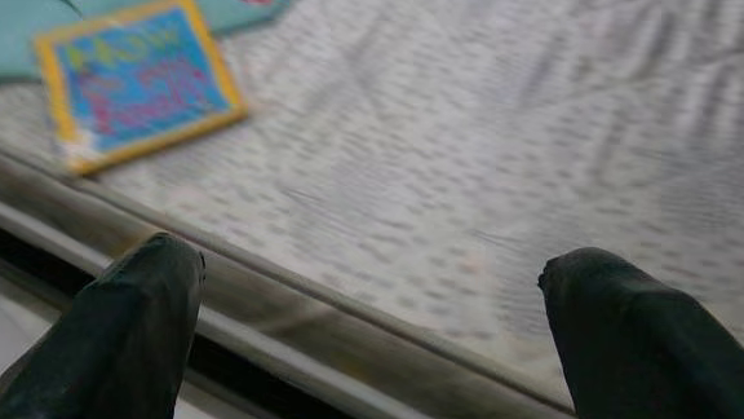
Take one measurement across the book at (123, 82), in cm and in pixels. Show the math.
Actual span ~ 16.0 cm
Edges: (50, 109), (217, 50)
Span in pixels = sqrt((217 - 50)**2 + (109 - 50)**2) = 177 px
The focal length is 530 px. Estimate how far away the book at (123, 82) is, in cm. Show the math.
Depth = focal length * actual span / span in pixels = 530 * 16.0 / 177 = 47.9 cm
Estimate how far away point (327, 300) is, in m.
0.359
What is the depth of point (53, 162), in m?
0.454
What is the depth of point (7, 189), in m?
0.497
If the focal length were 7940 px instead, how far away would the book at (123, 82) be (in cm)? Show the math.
Depth = focal length * actual span / span in pixels = 7940 * 16.0 / 177 = 717.7 cm
